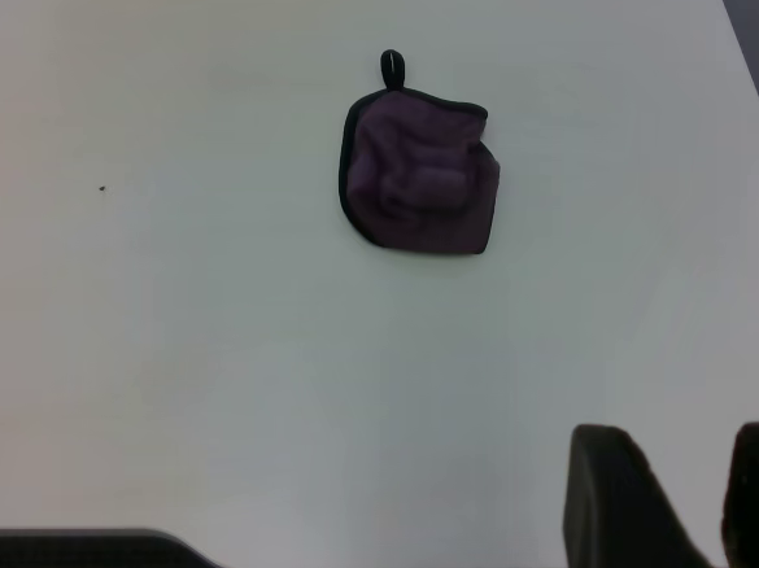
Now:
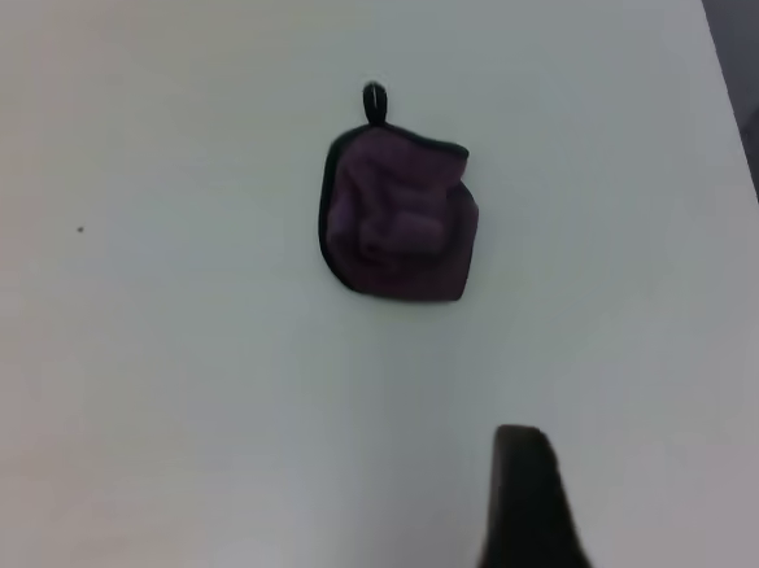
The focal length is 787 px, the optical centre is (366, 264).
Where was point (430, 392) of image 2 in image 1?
[454, 341]
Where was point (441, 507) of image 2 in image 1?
[469, 453]
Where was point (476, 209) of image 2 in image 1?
[497, 166]
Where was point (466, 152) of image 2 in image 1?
[485, 112]
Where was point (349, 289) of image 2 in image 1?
[371, 243]
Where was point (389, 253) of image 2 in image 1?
[410, 206]
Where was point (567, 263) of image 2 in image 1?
[590, 220]
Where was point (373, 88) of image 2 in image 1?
[390, 56]
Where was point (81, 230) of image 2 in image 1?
[102, 189]
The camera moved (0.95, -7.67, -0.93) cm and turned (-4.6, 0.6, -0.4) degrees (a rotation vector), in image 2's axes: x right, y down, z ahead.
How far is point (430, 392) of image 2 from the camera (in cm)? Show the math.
Same point in image 1: (454, 341)
Lens distortion: small
Without the rotation = (454, 341) rotated by (4.6, -0.6, 0.4) degrees = (445, 278)
Disparity in y = 278 - 392 = -114 px
Pixels from centre = 278 - 264 = 14 px
Depth = (focal length * move down - pixels from centre * move ahead) / disparity = (787 * (-7.67) - 14 * (-0.93)) / (-114) = (-6036.29 - (-13.02)) / (-114) = -6023.27 / (-114) = 52.8 cm
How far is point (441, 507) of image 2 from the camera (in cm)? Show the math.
Same point in image 1: (469, 453)
Lens distortion: small
Without the rotation = (469, 453) rotated by (4.6, -0.6, 0.4) degrees = (458, 388)
Disparity in y = 388 - 507 = -119 px
Pixels from centre = 388 - 264 = 124 px
Depth = (focal length * move down - pixels from centre * move ahead) / disparity = (787 * (-7.67) - 124 * (-0.93)) / (-119) = (-6036.29 - (-115.32)) / (-119) = -5920.97 / (-119) = 49.8 cm
